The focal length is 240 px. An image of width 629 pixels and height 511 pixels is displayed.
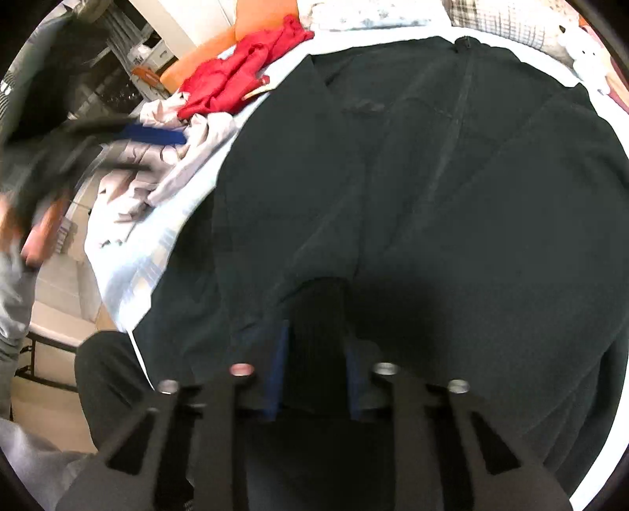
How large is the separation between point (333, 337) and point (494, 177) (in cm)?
16.5

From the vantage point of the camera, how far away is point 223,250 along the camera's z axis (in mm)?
215

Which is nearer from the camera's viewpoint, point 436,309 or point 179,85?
point 436,309

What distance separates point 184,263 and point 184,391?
20.6cm

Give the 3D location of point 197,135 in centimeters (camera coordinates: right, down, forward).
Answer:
(-19.8, -21.4, 34.2)

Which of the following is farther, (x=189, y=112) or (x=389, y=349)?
(x=189, y=112)

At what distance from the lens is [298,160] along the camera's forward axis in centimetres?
22.3

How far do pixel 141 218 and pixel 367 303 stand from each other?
1.482 ft

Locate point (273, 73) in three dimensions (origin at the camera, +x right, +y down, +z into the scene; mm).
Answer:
(-95, -436, 440)

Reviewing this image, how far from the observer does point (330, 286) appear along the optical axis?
0.15 meters

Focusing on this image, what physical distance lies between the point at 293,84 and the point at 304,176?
21.4 cm

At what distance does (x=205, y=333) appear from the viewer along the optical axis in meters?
0.19

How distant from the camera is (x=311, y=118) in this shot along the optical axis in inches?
9.79

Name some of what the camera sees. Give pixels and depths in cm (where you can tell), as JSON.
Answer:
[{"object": "pale pink garment", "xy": [157, 165], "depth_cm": 31.9}, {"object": "red garment", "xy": [244, 75], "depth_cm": 40.6}, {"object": "white plush toy", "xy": [586, 59]}, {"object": "black garment", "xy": [452, 189], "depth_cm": 14.8}]

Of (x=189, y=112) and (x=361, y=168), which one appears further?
(x=189, y=112)

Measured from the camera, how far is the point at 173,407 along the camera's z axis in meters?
0.05

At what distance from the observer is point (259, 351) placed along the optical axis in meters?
0.09

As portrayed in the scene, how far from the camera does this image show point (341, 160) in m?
0.20
